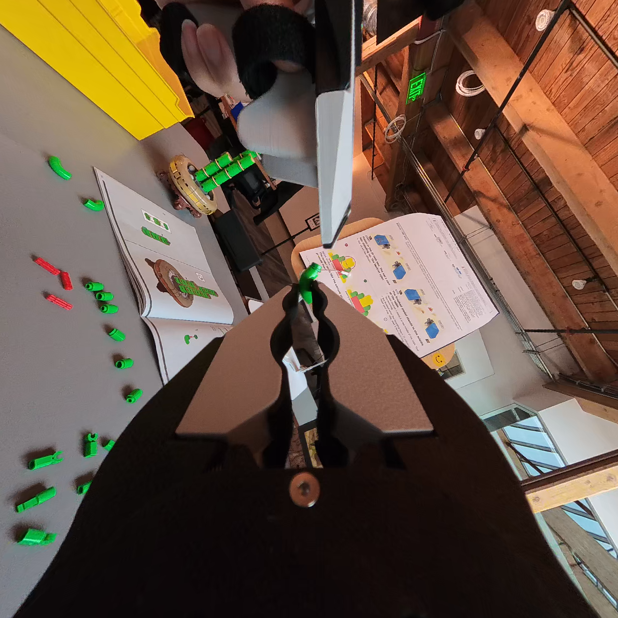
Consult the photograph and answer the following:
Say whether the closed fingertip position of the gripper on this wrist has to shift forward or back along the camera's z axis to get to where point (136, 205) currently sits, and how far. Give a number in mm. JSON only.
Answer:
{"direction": "forward", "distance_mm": 193}

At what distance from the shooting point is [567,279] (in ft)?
11.017

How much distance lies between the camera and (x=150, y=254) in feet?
1.051

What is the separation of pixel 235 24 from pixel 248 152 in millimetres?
363

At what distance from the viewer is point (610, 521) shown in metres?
3.196

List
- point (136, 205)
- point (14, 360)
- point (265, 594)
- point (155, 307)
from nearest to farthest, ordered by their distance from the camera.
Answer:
point (265, 594) < point (14, 360) < point (155, 307) < point (136, 205)

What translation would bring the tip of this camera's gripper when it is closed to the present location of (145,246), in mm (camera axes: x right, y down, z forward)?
(-200, -64, 167)

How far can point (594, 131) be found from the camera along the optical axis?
2.316 m

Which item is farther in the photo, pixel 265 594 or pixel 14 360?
pixel 14 360

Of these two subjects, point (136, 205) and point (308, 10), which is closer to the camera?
point (308, 10)

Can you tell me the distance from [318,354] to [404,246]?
2664 mm

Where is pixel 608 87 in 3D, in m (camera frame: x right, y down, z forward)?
(2.414, -1.784, 2.090)

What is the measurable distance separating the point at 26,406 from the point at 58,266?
0.374ft

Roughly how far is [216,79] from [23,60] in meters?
0.316

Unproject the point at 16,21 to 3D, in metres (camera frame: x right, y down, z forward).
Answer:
(-0.307, -0.301, 0.272)

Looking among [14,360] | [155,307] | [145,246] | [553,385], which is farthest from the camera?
[553,385]

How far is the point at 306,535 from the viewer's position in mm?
44

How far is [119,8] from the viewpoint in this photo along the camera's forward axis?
419 millimetres

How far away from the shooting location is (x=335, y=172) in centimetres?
12.2

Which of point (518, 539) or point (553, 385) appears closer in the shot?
point (518, 539)

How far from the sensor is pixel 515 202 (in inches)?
140.87

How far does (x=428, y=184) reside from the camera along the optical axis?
432.3cm

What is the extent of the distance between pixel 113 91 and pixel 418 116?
17.047 ft

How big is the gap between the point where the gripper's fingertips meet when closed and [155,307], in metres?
0.206

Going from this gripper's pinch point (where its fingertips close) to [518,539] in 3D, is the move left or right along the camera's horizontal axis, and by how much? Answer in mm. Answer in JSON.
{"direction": "right", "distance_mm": 39}

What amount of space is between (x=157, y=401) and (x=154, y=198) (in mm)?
424

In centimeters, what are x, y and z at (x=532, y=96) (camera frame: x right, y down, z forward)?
(222.7, -211.8, 257.9)
